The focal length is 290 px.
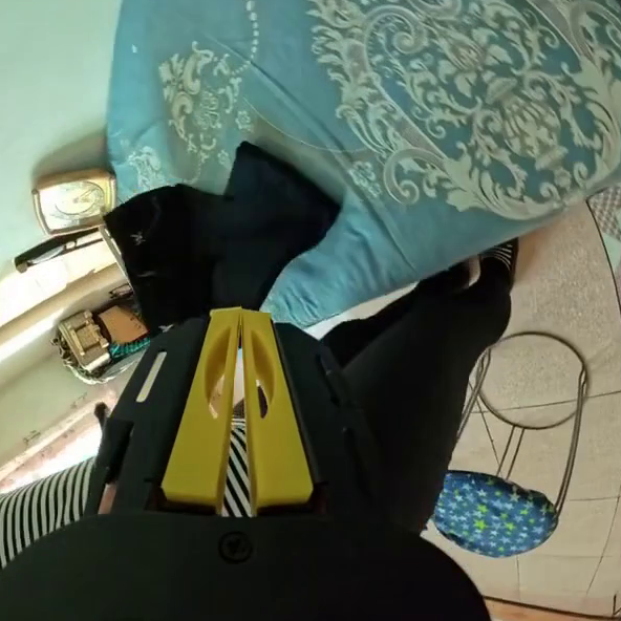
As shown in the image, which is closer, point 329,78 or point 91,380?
point 329,78

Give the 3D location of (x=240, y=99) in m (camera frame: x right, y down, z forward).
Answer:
(-0.136, -0.498, 0.578)

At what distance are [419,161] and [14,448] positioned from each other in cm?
465.6

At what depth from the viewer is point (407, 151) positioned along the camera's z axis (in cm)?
44.8

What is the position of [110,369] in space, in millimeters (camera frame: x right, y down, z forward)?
(-2330, 707, 2878)

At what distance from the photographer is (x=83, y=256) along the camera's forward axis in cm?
200.4

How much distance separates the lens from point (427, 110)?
1.275 ft

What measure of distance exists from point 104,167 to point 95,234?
0.64 metres

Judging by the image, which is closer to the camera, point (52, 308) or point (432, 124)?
point (432, 124)

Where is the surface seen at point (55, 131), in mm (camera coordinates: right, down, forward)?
(-1032, -804, 797)

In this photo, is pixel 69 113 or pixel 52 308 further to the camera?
pixel 52 308

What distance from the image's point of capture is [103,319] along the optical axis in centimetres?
285.2

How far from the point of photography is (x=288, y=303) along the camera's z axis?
0.84 m

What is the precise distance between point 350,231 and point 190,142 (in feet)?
1.90

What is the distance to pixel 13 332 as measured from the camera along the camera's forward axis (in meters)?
1.86

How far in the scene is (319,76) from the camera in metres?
0.45

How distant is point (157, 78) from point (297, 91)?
552 millimetres

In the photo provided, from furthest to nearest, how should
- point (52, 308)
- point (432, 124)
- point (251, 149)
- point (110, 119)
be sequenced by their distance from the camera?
point (52, 308), point (110, 119), point (251, 149), point (432, 124)

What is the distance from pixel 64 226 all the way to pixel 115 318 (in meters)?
2.00

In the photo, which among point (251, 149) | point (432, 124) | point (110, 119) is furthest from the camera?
point (110, 119)

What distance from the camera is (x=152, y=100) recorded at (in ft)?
2.41

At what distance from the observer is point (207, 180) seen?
0.81m

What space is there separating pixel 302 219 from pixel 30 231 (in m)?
1.68
